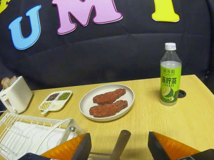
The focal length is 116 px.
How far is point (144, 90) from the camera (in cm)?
44.0
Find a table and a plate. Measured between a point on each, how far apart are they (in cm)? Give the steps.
Table: pixel (202, 123), depth ≈ 23.4 cm
Plate: pixel (85, 103), depth ≈ 41.3 cm
Difference in the image plane ≈ 34.2 cm
Depth difference = 41.3 - 23.4 = 17.9 cm
Total distance = sqrt(difference in the image plane^2 + depth difference^2) = sqrt(34.2^2 + 17.9^2) = 38.6 cm
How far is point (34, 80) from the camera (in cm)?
66.0
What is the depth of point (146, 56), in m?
0.58
